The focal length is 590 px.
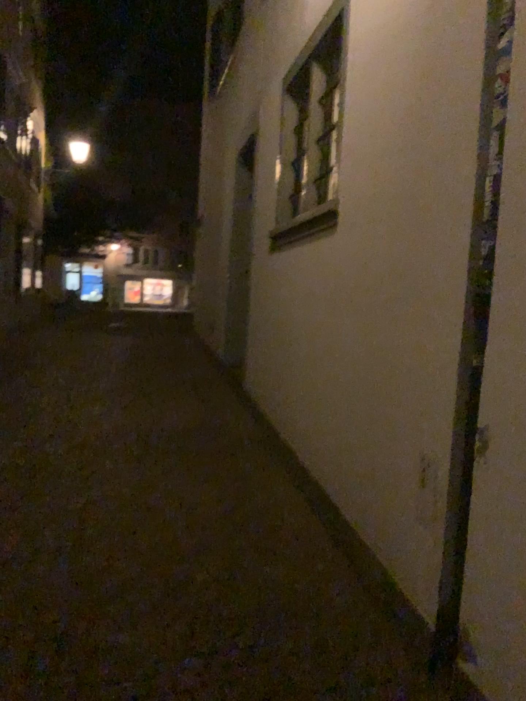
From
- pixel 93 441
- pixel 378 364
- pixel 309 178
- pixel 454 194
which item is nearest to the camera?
pixel 454 194

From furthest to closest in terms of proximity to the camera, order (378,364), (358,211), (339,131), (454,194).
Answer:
1. (339,131)
2. (358,211)
3. (378,364)
4. (454,194)

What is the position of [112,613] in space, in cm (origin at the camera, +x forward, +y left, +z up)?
(258, 66, -119)

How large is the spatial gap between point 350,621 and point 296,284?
7.88ft

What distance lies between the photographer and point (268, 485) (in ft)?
13.5

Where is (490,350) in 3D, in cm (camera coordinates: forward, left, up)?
(184, -71, -2)

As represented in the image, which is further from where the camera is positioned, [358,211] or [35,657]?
[358,211]

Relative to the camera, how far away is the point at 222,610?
2623mm

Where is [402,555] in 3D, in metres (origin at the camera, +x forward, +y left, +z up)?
(2.40, -0.58, -0.87)

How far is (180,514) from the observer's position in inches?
141

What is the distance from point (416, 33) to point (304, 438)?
2438 mm

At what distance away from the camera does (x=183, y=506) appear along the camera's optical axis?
3.70m

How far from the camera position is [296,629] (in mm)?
2512

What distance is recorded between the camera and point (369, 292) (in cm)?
288

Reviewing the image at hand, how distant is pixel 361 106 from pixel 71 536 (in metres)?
2.82

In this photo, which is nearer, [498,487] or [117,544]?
[498,487]

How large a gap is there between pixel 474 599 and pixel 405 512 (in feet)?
1.74

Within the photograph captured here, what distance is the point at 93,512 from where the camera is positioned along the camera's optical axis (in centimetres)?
359

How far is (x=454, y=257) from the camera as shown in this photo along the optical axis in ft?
6.98

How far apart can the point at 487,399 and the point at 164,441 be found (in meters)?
3.53

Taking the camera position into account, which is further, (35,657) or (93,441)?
(93,441)

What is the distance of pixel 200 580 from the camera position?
2.86 metres

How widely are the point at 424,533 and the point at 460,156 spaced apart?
1402 mm
